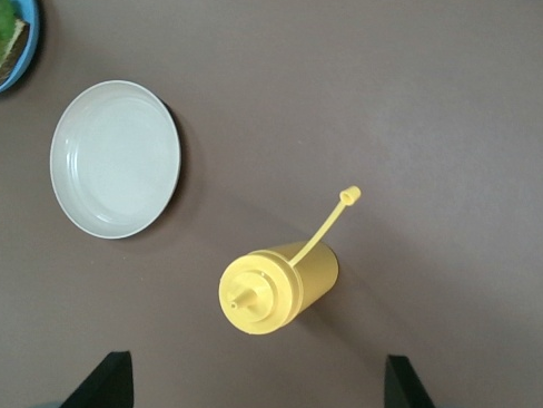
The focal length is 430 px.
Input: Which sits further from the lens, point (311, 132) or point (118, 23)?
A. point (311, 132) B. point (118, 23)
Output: B. point (118, 23)
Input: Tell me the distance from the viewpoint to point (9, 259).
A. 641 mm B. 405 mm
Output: A. 641 mm
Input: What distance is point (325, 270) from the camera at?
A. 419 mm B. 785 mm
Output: A. 419 mm
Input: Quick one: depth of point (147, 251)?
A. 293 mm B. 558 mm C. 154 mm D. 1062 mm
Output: B. 558 mm
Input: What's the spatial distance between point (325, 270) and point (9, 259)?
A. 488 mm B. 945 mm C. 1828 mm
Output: A. 488 mm
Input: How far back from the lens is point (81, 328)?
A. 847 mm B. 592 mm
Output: B. 592 mm
